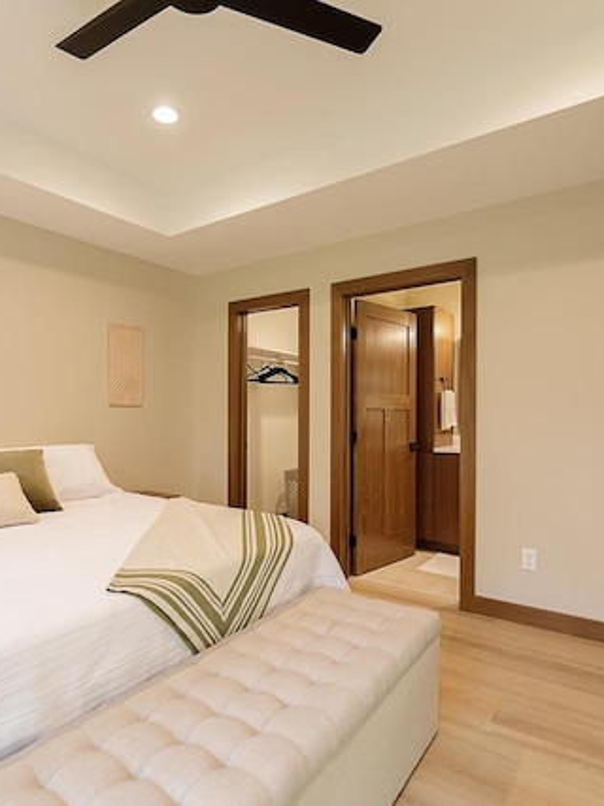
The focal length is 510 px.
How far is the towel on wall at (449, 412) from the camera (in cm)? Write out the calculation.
Edges: (448, 389), (449, 430)
Physical size ≈ 38.9 cm
Size in pixels = √((449 − 448)² + (430 − 389)²) = 41 px
Distance = focal length × physical size ÷ size in pixels = 510 × 38.9 ÷ 41 = 483.9 cm
